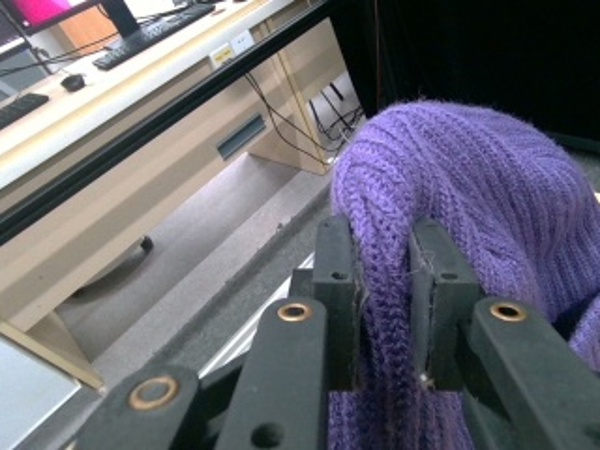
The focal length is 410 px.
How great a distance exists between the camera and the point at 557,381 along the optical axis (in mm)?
52

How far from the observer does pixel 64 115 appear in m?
1.105

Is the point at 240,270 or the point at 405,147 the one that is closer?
the point at 405,147

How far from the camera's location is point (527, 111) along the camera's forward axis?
1.314 meters

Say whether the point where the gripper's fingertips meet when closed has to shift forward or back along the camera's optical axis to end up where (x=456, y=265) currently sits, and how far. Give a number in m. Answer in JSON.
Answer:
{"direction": "back", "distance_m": 0.032}

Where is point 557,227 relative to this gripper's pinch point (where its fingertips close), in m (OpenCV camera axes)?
(0.087, -0.006, 0.046)

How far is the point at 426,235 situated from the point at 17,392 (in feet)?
4.714

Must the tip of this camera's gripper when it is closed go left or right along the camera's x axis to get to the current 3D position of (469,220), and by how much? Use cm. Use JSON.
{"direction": "right", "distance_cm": 3.2}

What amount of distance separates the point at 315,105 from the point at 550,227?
81.81 inches

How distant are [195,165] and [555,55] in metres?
1.149

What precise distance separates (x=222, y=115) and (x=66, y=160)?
19.08 inches

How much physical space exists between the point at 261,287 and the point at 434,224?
4.390 feet

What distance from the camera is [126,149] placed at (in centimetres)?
90.2

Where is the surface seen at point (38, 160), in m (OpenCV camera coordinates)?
(-0.640, -0.160, 1.057)

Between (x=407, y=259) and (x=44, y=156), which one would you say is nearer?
(x=407, y=259)

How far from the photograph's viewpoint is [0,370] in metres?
1.144

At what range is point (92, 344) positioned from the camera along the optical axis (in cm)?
152.2

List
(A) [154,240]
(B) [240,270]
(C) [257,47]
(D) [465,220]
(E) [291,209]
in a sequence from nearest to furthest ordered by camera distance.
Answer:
1. (D) [465,220]
2. (C) [257,47]
3. (B) [240,270]
4. (E) [291,209]
5. (A) [154,240]

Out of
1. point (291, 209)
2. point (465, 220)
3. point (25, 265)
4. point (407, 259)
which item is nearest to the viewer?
point (407, 259)

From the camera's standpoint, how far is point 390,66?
1330mm

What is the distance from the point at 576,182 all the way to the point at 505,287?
7.9cm

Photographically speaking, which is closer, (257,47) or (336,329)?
(336,329)

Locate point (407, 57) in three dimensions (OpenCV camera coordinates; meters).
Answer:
(0.385, -0.597, 1.414)

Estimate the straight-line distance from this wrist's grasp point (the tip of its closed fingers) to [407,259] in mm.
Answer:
17

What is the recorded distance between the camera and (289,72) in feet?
4.916

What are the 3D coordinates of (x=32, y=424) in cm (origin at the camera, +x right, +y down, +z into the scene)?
(-77.2, 58.1, 124.9)

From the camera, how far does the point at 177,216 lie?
75.39 inches
